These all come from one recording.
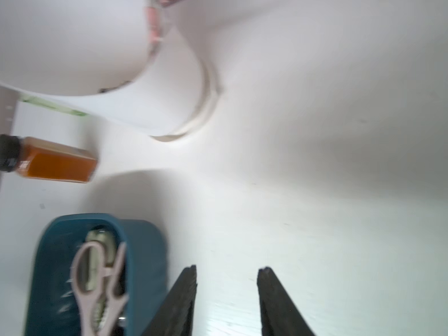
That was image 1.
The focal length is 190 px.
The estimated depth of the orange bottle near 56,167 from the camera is two hundred sixty-three millimetres.
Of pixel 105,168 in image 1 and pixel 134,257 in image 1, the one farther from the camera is pixel 105,168 in image 1.
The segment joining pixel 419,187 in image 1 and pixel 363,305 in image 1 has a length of one hundred two millimetres.
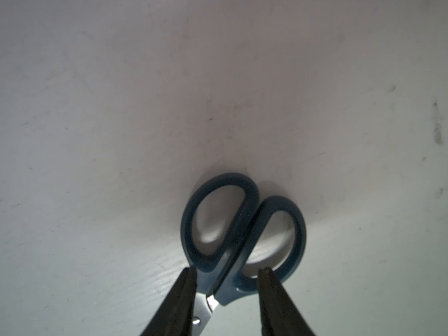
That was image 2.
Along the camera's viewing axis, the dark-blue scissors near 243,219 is one hundred seven millimetres out.
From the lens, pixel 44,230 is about one hundred twelve millimetres away.
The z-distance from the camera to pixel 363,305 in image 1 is one hundred fifty-nine millimetres.
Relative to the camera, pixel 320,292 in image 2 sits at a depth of one hundred twenty millimetres.
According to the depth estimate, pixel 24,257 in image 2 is one hundred fifteen millimetres from the camera.
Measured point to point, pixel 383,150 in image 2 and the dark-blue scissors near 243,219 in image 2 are eighty-two millimetres apart.
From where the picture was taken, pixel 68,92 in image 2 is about ninety-seven millimetres away.
